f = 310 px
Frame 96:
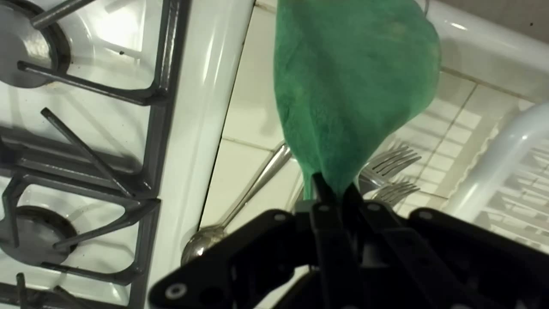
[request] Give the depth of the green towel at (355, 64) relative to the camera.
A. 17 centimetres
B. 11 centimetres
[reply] A
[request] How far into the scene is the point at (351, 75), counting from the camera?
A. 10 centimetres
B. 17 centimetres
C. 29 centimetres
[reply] B
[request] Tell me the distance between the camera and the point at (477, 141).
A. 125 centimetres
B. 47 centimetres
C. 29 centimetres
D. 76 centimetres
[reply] C
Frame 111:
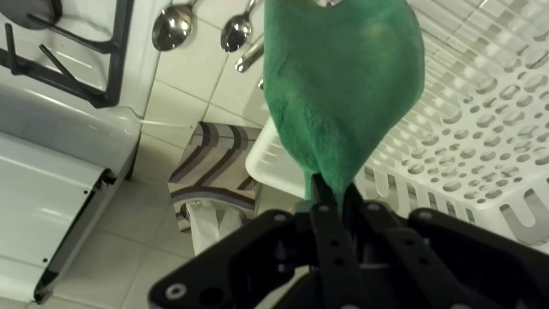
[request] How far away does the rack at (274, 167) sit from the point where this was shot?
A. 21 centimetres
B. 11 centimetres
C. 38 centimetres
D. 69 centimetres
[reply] C
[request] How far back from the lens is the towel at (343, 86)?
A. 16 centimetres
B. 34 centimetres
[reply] A
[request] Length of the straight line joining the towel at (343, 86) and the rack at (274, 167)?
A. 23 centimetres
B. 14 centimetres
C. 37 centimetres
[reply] A
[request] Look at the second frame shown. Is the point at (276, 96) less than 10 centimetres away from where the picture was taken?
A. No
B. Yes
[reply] A
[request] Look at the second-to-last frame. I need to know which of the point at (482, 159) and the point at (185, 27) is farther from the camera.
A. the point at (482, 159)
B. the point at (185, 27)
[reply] B
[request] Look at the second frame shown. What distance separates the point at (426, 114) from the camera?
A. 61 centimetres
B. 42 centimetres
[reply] B
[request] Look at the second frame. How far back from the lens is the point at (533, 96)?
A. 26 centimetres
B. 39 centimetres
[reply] B
